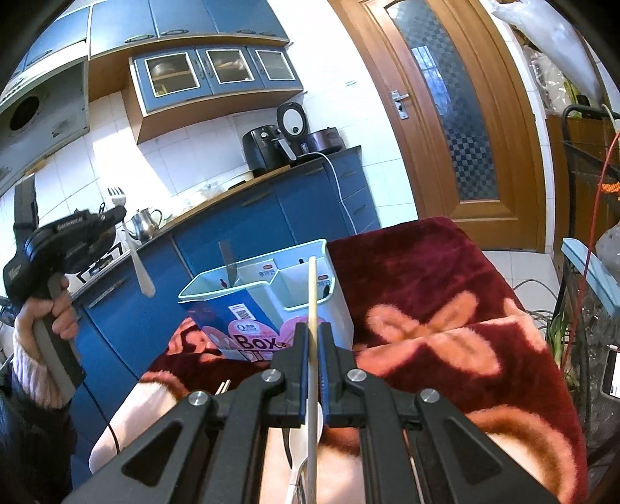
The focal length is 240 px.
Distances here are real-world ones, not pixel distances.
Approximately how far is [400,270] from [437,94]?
120.8cm

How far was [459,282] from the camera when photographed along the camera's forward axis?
258mm

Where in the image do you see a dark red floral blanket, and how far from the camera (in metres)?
(426, 294), 0.272 metres

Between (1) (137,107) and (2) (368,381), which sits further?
(1) (137,107)

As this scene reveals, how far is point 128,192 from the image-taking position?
902mm

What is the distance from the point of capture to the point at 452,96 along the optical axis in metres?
0.837

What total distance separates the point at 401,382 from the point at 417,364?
2.3 cm

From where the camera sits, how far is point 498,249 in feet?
3.652

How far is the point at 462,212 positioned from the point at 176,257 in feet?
4.762

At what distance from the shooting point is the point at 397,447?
46 mm

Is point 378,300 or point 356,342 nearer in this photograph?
point 356,342

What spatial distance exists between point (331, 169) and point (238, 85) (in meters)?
0.731

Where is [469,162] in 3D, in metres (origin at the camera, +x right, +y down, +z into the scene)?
(0.876, -0.588, 1.000)

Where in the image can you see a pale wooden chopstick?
(312, 294)

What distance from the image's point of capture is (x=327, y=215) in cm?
121.4

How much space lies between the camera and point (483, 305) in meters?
0.222

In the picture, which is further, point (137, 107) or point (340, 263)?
point (137, 107)

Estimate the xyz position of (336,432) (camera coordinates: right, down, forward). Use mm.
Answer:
(21, 135, 163)

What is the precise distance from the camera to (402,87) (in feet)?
3.145

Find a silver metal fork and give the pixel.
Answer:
(133,248)
